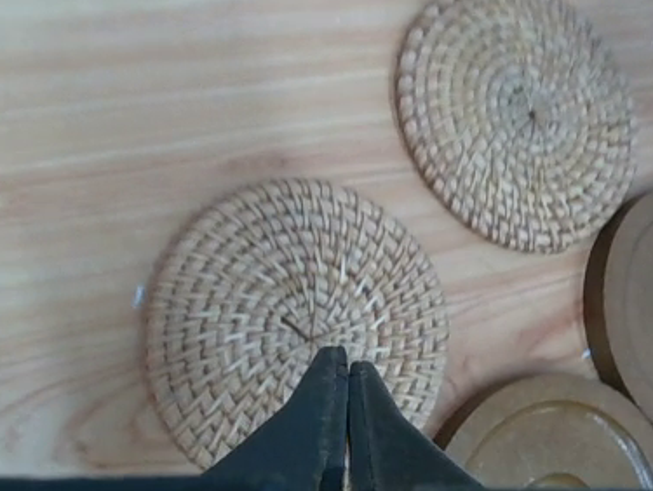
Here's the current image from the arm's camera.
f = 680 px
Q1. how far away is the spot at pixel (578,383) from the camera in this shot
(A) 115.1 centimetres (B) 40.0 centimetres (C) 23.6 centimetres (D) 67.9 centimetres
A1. (C) 23.6 centimetres

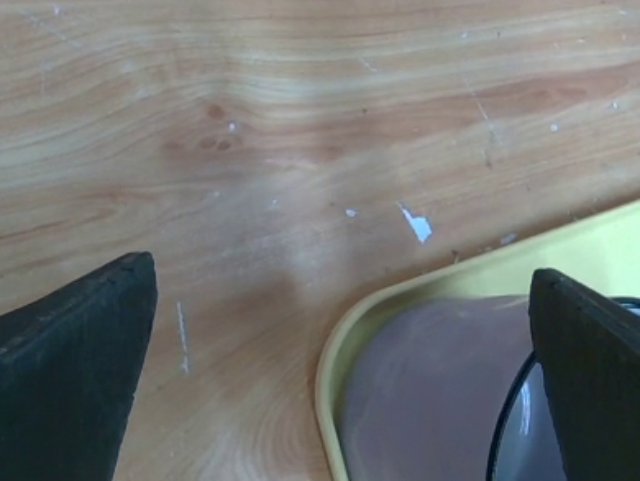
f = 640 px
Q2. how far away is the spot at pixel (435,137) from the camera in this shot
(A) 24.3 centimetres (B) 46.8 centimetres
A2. (A) 24.3 centimetres

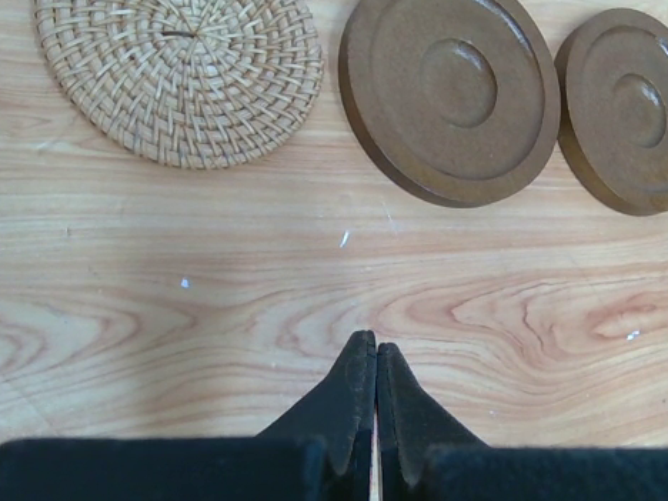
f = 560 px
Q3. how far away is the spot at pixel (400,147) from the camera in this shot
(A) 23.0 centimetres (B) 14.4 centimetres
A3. (A) 23.0 centimetres

